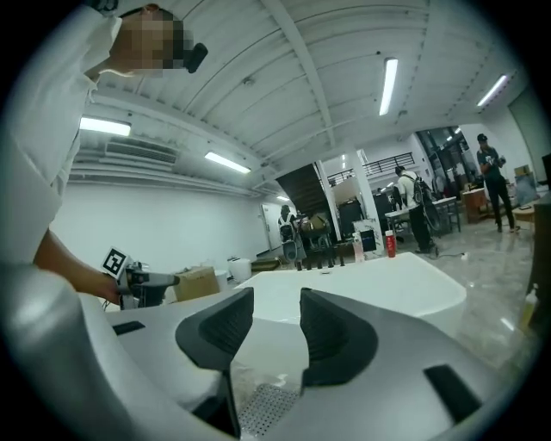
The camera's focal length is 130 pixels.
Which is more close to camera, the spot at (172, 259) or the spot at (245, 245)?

the spot at (172, 259)

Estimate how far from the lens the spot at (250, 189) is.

4.46 m

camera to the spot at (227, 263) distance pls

3.47 m

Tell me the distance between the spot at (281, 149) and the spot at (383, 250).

3.08 m

